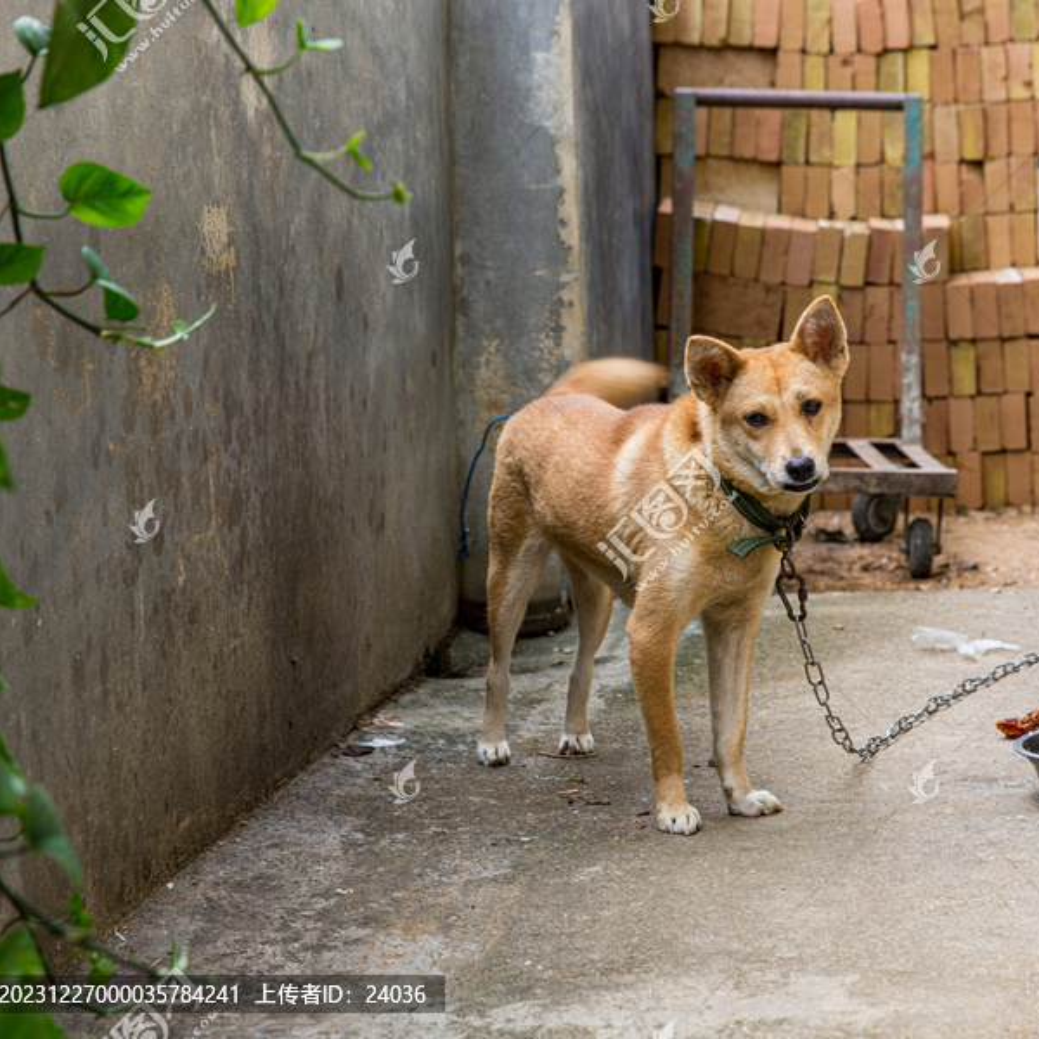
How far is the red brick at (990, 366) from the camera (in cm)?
910.9
